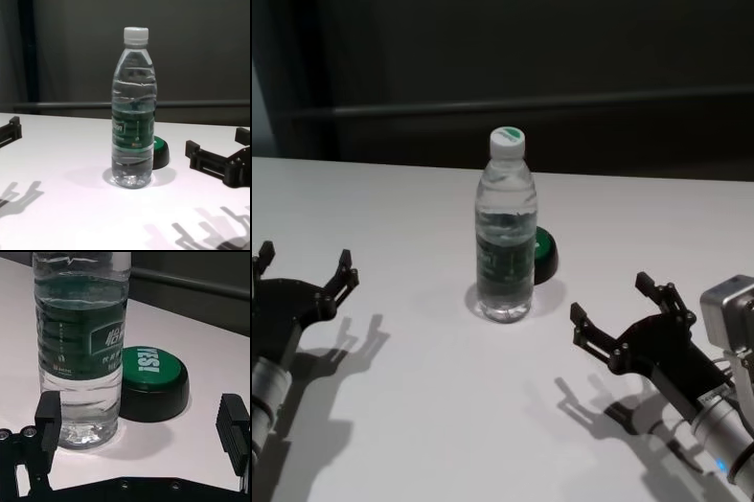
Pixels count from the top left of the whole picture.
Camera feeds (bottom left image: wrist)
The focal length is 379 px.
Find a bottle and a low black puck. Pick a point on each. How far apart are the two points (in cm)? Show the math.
Bottle: pixel (80, 314), depth ≈ 23.7 cm
Low black puck: pixel (153, 382), depth ≈ 31.0 cm
Difference across the image ≈ 7.2 cm
Depth difference = 31.0 − 23.7 = 7.3 cm
Total distance = √(difference across the image² + depth difference²) = √(7.2² + 7.3²) = 10.3 cm
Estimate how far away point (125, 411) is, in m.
0.32
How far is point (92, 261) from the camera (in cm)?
22.5
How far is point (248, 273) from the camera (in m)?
0.72
